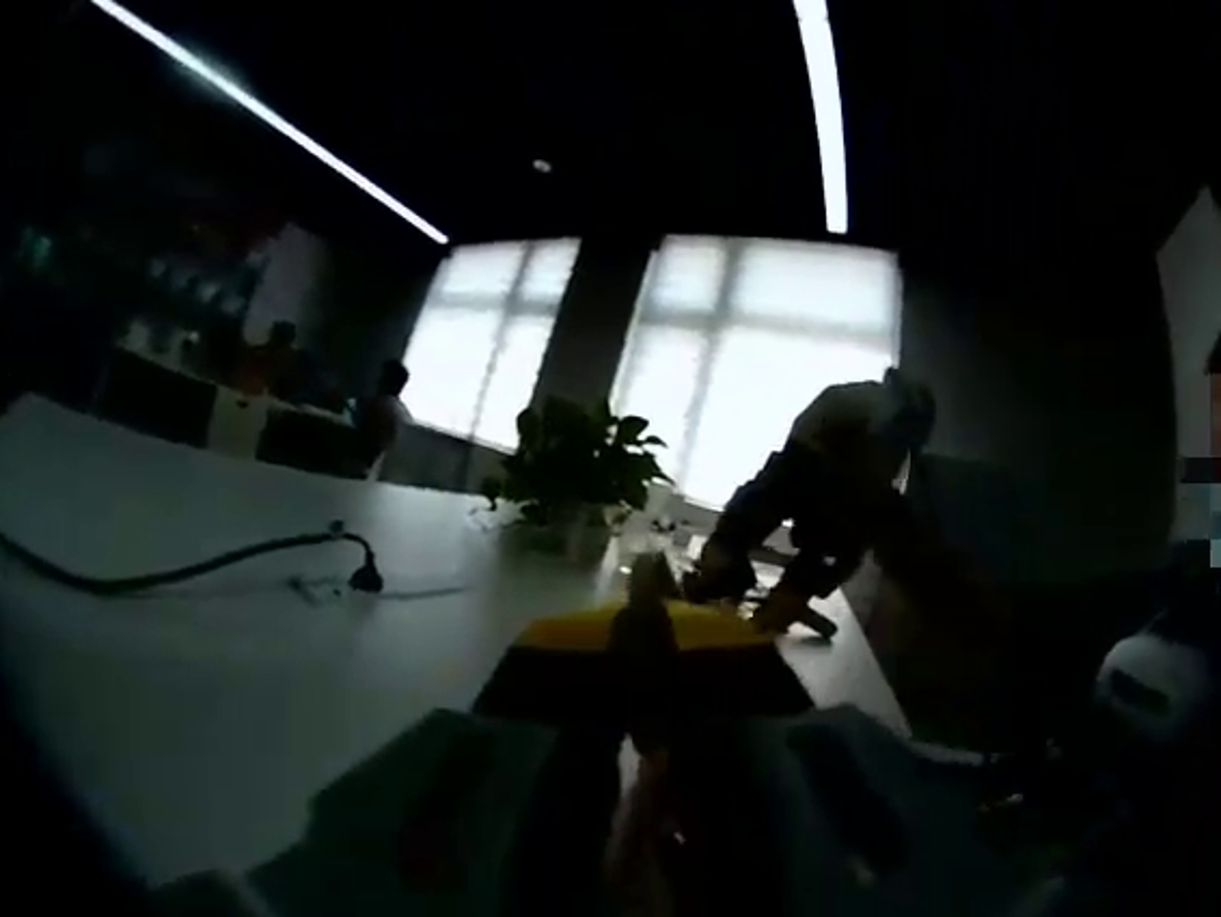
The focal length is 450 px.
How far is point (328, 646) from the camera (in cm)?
25.9
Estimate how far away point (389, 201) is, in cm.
317.9
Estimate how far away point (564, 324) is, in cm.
341.8
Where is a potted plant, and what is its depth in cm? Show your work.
Pixel: (581, 469)
Opposite edges: (517, 445), (640, 508)
Span in the image = sqrt((640 - 517)^2 + (508 - 445)^2) = 138 px
Actual span: about 35.1 cm
Distance from the camera = focal length * actual span / span in the image = 450 * 35.1 / 138 = 114.5 cm
